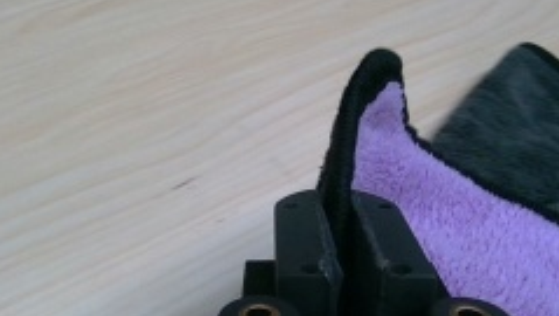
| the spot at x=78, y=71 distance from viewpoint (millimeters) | 279 |
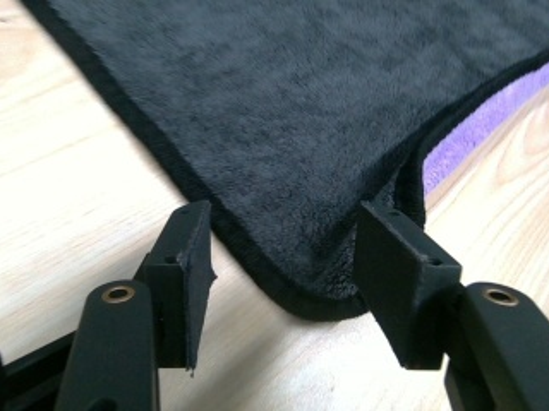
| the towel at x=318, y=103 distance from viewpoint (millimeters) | 189 |
